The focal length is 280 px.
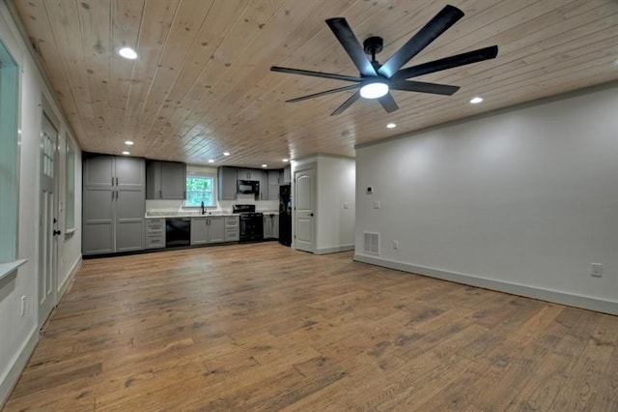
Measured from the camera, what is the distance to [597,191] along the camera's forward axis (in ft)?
9.88

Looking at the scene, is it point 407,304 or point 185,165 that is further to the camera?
point 185,165

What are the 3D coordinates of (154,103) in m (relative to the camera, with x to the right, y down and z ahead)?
(-1.80, -1.20, 3.25)

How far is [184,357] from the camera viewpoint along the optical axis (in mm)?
2113

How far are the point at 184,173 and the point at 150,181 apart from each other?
2.80 feet

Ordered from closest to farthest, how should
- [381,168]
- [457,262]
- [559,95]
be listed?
[559,95] < [457,262] < [381,168]

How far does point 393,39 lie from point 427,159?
2825 millimetres

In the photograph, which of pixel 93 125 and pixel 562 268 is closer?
pixel 562 268

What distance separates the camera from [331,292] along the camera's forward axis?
3648 mm

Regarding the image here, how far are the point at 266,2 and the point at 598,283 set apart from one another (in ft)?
13.6

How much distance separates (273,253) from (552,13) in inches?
228

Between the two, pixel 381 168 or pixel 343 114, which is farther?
pixel 381 168

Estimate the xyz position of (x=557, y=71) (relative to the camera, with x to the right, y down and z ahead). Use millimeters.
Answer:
(2315, -1254, 2607)

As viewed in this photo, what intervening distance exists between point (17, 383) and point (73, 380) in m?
0.33

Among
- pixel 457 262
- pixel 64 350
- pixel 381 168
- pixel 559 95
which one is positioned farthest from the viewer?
pixel 381 168

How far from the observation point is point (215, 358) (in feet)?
6.90

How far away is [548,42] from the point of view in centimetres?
211

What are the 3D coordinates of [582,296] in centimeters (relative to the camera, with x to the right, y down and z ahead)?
(301, 99, 307)

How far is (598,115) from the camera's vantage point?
9.83ft

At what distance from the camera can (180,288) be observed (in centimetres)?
383

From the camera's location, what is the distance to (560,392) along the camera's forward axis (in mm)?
1728

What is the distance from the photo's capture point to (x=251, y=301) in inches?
131

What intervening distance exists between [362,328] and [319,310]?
0.58 meters
